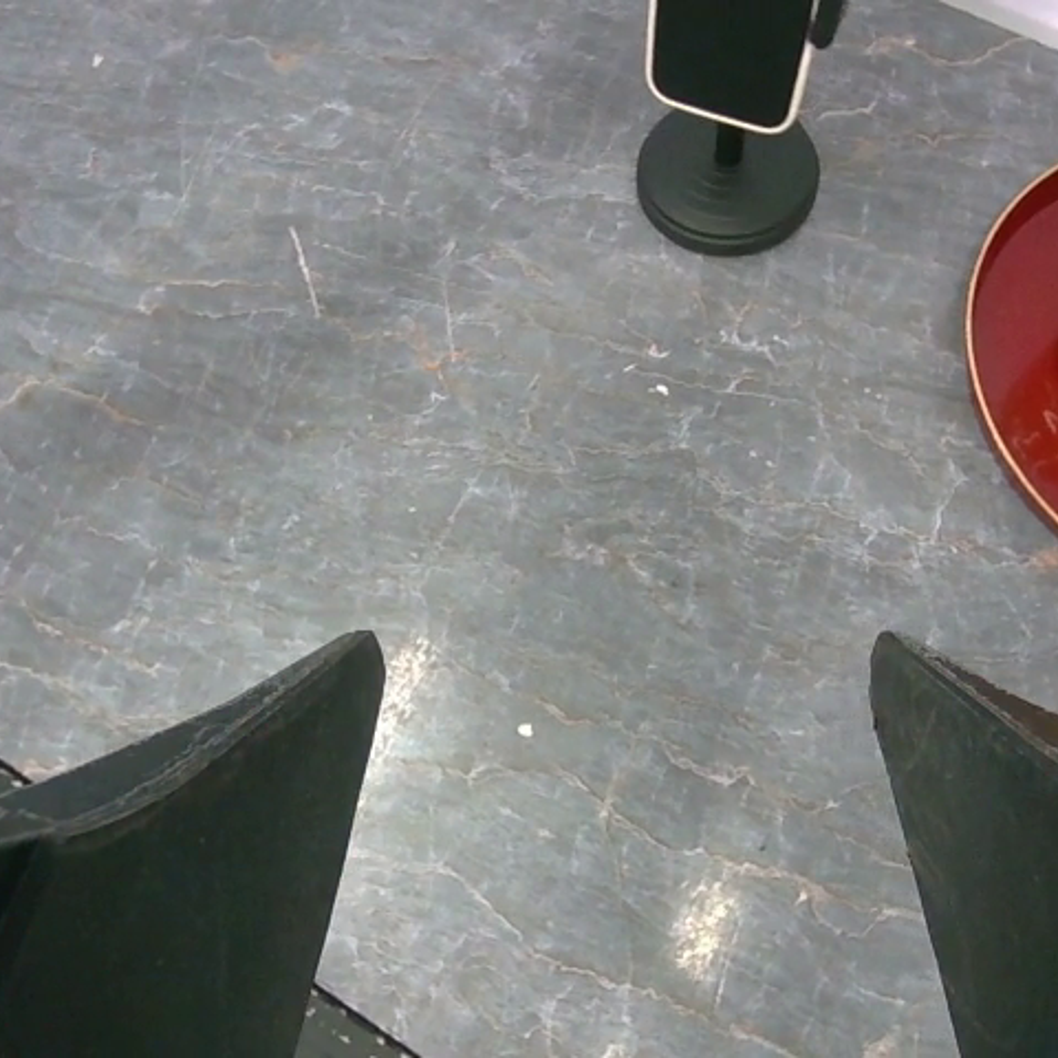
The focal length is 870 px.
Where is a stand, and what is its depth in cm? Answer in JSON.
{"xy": [730, 197], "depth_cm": 51.4}
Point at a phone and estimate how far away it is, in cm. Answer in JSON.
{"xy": [730, 60], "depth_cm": 38.1}
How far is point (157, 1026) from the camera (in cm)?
8.0
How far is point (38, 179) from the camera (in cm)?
54.5
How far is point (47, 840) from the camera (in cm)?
6.6
